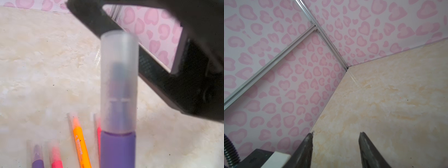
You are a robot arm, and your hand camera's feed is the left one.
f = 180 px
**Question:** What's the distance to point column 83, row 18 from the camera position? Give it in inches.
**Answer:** About 3.4 inches.

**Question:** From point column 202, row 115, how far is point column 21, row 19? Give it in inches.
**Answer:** About 22.2 inches.

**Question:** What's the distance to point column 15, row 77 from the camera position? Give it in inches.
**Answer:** About 14.3 inches.

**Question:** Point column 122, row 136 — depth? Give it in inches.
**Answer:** About 2.7 inches.

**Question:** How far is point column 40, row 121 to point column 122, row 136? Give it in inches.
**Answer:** About 10.9 inches.

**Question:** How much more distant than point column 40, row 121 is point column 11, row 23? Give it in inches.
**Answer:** About 7.5 inches.

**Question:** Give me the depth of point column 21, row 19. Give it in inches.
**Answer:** About 21.0 inches.

